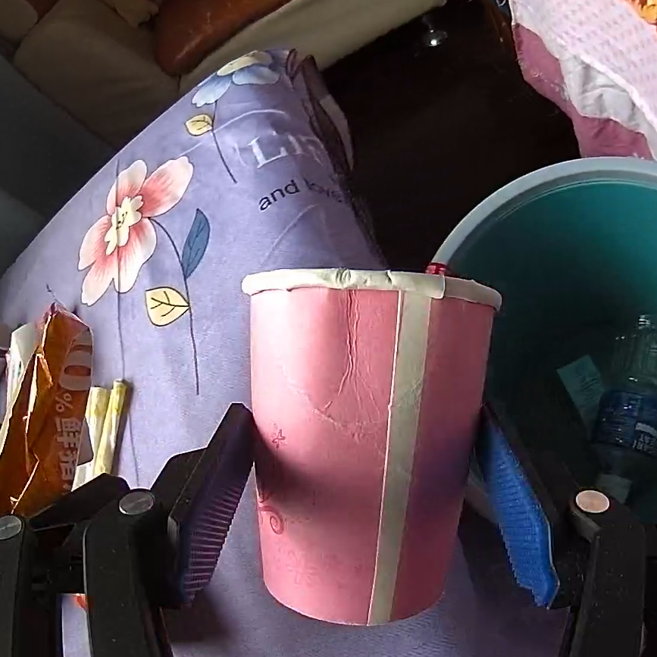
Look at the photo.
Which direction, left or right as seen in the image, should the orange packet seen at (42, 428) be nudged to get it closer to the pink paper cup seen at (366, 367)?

right

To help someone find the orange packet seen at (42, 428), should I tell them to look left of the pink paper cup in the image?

yes

